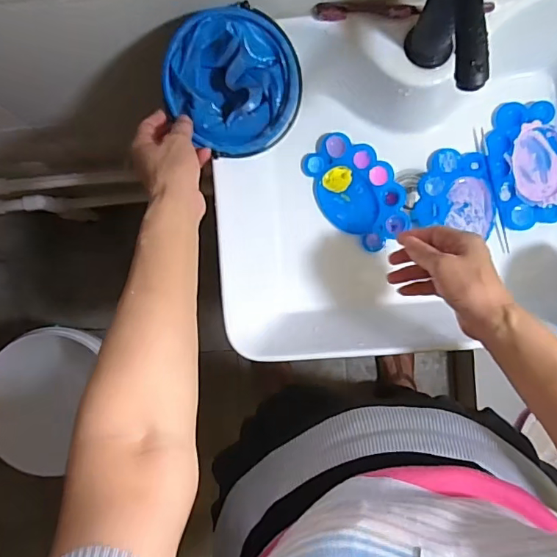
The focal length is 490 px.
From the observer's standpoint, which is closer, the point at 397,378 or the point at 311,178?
the point at 311,178

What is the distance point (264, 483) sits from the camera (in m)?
0.431

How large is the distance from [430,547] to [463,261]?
0.255 metres

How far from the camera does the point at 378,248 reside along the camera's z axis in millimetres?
622

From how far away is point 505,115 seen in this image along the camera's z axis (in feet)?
1.994

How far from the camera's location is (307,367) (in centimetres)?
133.7

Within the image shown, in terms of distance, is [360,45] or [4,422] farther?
[4,422]

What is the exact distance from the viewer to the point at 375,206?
2.039ft

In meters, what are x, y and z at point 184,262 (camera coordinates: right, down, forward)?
(-0.082, -0.013, 0.426)

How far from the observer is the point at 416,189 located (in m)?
0.634

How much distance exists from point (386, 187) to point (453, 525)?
1.394ft

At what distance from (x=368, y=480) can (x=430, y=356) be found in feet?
3.398

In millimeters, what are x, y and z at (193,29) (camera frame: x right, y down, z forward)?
(-84, -249, 498)

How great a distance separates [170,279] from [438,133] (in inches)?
18.00

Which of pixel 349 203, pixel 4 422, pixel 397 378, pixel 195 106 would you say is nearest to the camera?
pixel 195 106

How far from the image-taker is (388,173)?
612 mm

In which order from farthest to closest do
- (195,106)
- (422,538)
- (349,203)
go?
(349,203) → (195,106) → (422,538)

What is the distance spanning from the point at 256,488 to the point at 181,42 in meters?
0.438

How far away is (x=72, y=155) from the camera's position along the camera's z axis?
3.346 feet

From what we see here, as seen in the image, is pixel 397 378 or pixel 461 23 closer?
pixel 461 23

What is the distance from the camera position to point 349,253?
62.9 cm

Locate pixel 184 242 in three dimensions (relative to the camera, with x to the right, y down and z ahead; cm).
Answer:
(-8.3, -3.1, 43.2)

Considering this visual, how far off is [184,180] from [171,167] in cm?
1.5
